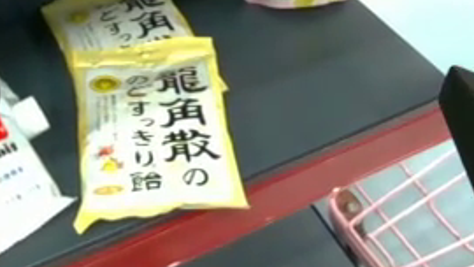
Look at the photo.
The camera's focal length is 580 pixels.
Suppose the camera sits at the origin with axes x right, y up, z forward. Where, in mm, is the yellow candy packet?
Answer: (-15, -45, 448)
